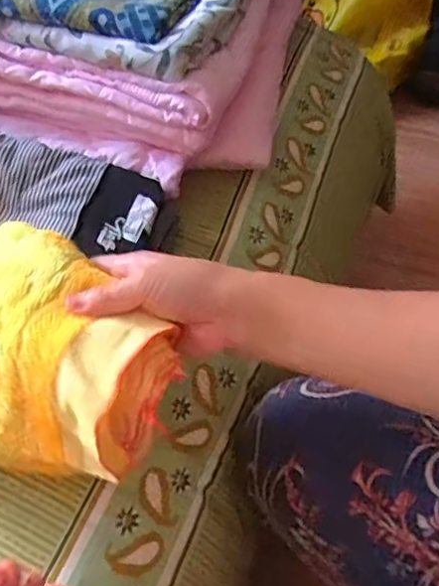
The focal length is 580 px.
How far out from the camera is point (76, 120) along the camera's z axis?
0.594m

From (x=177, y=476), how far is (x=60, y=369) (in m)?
0.180

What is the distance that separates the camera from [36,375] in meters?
0.377

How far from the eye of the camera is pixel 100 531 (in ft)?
1.521

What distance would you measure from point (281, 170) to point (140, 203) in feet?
0.601

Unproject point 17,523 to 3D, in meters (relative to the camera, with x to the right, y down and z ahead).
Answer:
(-0.155, 0.175, 0.462)

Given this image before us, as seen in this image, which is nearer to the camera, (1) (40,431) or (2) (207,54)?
(1) (40,431)

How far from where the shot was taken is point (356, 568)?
0.452 meters

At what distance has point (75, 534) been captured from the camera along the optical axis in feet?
1.509

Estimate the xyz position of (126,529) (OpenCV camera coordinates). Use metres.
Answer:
(-0.072, 0.182, 0.470)

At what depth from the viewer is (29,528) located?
461mm

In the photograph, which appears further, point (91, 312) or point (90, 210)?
point (90, 210)

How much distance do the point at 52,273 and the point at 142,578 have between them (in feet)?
0.805

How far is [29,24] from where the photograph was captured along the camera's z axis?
552mm

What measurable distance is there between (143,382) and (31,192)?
0.275 m

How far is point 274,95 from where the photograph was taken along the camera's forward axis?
0.640m

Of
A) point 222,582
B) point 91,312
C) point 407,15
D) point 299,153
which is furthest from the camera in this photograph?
point 407,15

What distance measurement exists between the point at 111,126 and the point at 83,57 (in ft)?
0.239

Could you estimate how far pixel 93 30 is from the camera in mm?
539

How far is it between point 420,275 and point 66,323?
0.952 metres

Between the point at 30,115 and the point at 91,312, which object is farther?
the point at 30,115

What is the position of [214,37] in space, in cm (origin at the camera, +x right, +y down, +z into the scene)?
(-0.6, -26.2, 57.0)

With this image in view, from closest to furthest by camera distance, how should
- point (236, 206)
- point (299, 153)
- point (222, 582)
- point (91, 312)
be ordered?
point (91, 312) → point (222, 582) → point (236, 206) → point (299, 153)
